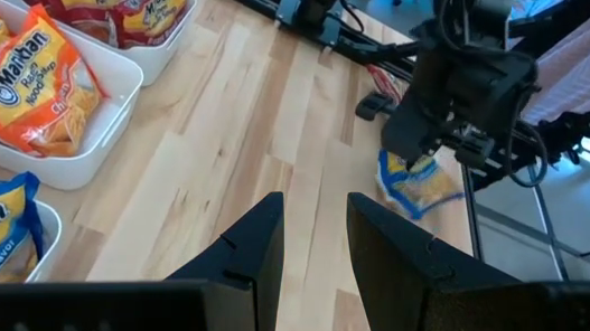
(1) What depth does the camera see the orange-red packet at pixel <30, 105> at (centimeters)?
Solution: around 32.2 centimeters
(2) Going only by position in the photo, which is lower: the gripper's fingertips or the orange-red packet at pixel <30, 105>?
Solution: the gripper's fingertips
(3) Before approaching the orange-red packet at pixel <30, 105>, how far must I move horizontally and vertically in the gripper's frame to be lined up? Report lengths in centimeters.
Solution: 23.6 centimeters to the left, then 2.0 centimeters down
